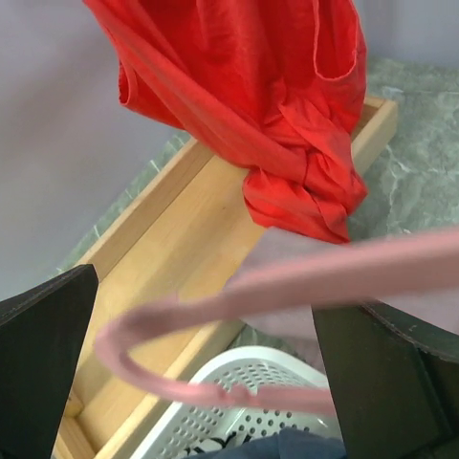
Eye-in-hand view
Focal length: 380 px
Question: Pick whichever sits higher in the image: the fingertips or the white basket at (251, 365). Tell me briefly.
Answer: The fingertips are higher in the image.

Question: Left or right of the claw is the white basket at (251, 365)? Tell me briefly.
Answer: Compared with the jaws, the white basket at (251, 365) is off to the right.

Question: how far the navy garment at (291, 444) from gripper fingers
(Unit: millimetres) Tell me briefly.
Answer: The navy garment at (291, 444) sits 195 mm from the gripper's fingertips.

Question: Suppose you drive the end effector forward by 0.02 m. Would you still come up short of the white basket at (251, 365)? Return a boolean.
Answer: True

